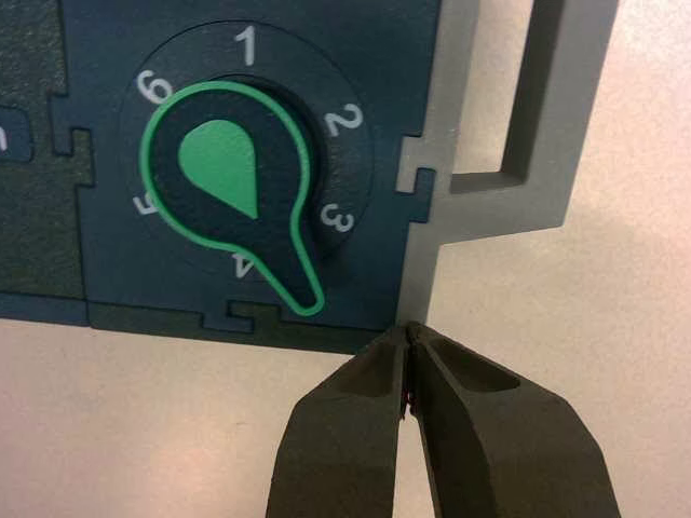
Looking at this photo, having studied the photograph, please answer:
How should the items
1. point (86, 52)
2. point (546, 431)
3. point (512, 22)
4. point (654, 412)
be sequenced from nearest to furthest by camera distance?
point (546, 431)
point (86, 52)
point (512, 22)
point (654, 412)

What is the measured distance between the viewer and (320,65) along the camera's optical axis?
11.3 centimetres

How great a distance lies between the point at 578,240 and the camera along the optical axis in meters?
0.22

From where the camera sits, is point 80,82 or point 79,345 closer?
point 80,82

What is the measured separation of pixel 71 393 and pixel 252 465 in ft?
0.36

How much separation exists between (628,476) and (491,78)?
247 millimetres

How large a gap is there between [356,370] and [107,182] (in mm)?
85

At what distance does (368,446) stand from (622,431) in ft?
0.83

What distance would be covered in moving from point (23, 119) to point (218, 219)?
5.6cm

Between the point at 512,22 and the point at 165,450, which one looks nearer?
the point at 512,22

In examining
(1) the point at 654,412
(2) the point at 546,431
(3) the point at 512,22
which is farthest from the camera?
(1) the point at 654,412

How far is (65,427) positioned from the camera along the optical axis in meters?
0.28

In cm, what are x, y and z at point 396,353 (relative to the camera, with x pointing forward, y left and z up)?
(10.9, -1.2, -2.3)

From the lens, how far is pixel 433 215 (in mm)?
125

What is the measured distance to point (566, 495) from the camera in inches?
2.64

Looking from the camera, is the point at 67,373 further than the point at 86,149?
Yes

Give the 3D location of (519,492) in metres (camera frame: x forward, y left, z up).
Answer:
(0.068, -0.027, -0.036)

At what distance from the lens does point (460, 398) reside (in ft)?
0.27

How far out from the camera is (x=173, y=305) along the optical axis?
13.9 cm

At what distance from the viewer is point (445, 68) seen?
0.366ft

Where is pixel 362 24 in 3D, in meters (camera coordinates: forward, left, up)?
(0.109, -0.004, 0.056)

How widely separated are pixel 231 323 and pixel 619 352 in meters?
0.21

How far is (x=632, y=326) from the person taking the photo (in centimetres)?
23.3
